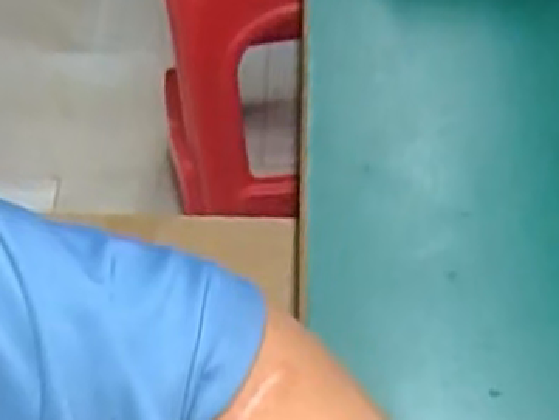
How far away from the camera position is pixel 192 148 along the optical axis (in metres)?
1.334

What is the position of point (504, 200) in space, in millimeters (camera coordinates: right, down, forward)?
(106, -5, 482)

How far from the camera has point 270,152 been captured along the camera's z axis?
156.5cm

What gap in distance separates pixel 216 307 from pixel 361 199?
6.96 inches

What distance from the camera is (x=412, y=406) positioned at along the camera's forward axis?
0.426 meters

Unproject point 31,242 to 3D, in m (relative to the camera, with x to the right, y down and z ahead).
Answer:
(-0.070, 0.010, 0.313)

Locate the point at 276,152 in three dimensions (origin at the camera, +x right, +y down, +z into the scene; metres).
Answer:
(-0.003, -0.083, 1.547)

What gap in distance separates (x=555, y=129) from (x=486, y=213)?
0.062 metres

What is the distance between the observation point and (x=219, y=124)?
129.2 centimetres

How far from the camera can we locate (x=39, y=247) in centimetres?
31.3

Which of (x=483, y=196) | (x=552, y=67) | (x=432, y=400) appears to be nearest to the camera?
(x=432, y=400)

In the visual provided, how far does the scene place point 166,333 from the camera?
1.073ft

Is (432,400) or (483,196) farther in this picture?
(483,196)

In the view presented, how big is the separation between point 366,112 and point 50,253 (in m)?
0.279

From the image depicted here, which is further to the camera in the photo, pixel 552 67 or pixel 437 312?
pixel 552 67

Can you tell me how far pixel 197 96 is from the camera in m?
1.283

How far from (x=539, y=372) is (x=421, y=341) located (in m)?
0.054

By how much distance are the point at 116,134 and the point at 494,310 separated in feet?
4.357

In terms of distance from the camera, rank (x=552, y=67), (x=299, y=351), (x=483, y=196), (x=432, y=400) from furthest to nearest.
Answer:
(x=552, y=67)
(x=483, y=196)
(x=432, y=400)
(x=299, y=351)

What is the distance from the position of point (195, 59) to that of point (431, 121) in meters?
0.736

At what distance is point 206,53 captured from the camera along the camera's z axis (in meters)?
1.225

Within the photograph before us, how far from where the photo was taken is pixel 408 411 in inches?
16.75
